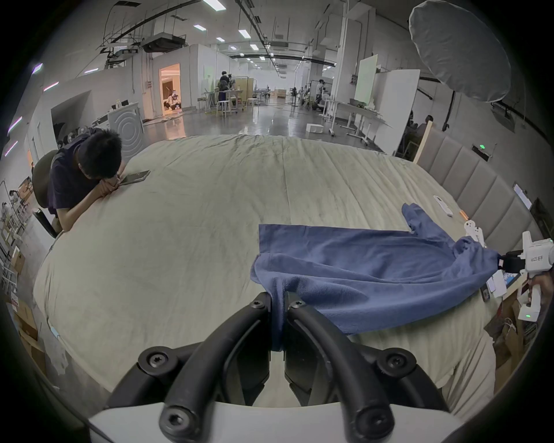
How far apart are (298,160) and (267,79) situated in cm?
718.5

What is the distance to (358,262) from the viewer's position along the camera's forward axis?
29.8cm

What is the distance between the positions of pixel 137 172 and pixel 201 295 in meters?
0.667

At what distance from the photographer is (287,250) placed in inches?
12.40

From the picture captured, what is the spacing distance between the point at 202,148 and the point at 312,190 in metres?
0.585

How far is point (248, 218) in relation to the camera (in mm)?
375

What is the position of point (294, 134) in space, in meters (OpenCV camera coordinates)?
(0.326, -1.636, 2.769)

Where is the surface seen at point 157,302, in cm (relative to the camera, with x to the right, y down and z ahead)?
(-20.5, 13.8, 21.2)

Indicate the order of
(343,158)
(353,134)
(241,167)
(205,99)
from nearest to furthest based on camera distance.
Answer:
(241,167) → (343,158) → (353,134) → (205,99)

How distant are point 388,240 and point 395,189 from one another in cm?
37.4

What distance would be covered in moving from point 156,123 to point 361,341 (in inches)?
261.88

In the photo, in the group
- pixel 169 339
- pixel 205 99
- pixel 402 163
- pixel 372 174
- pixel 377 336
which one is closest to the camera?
pixel 169 339

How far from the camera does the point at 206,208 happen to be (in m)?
0.389

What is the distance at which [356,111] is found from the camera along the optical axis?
2.551 meters

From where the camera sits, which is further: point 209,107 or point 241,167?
point 209,107

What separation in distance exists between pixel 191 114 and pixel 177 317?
6406 mm

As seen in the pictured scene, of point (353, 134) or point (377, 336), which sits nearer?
point (377, 336)

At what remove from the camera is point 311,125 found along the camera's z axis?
2.793 meters

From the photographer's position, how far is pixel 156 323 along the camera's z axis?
0.609 ft

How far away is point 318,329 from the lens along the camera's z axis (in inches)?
2.50

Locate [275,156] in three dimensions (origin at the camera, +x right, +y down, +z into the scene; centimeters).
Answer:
(-0.6, -27.7, 65.4)

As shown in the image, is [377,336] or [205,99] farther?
[205,99]

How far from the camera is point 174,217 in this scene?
358mm
